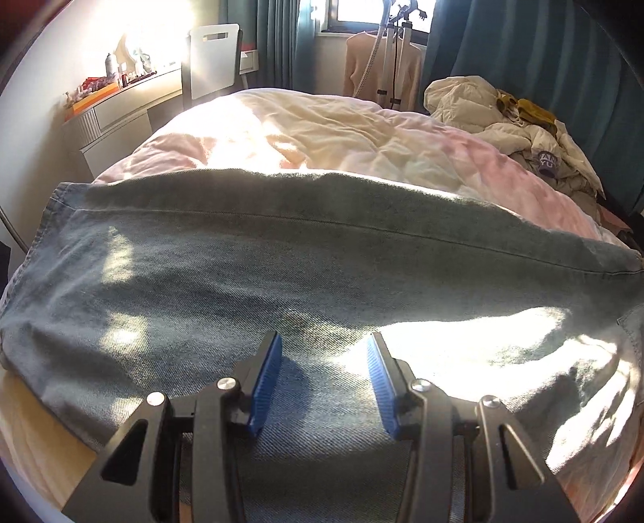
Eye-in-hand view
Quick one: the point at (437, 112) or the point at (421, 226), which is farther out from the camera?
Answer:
point at (437, 112)
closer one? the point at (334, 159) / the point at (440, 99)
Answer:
point at (334, 159)
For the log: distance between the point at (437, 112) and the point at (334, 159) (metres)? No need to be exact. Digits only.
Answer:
0.75
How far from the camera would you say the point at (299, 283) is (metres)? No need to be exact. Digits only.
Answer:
0.16
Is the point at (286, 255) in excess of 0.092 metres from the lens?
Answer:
yes
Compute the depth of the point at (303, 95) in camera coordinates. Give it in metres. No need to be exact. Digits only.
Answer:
0.38
